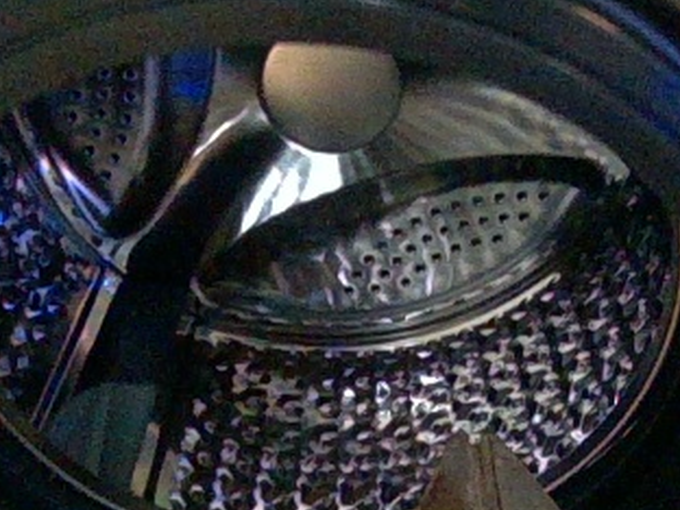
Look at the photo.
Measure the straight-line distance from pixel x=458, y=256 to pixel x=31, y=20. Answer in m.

It's about 0.579 meters.

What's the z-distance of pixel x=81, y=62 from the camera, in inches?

About 9.1 inches from the camera.

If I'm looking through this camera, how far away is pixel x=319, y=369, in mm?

763 millimeters from the camera.

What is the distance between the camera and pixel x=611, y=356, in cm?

That's 64.1 centimeters.

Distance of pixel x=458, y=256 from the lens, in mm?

About 772 millimeters.

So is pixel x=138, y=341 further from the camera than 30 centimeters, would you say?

Yes

